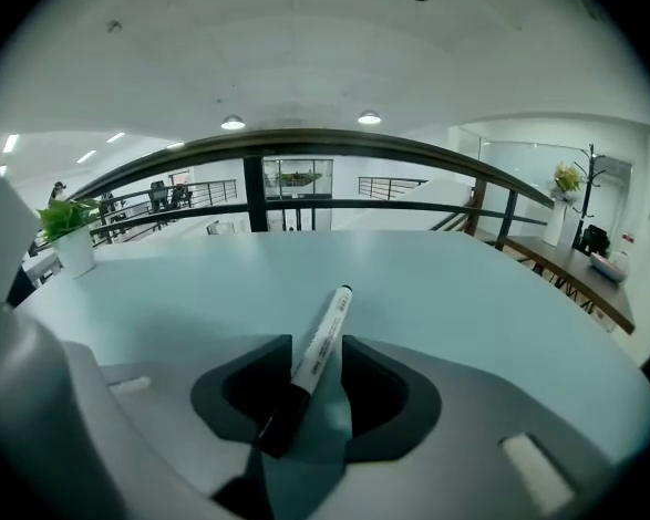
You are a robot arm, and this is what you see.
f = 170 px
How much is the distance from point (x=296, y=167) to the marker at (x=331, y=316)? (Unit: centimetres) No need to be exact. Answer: 718
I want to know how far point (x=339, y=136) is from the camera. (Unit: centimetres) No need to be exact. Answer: 45
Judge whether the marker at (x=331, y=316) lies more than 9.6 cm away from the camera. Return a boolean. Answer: True
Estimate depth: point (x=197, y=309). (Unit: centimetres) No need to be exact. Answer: 15
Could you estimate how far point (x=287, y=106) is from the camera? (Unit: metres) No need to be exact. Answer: 3.71
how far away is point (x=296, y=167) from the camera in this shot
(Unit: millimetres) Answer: 6144
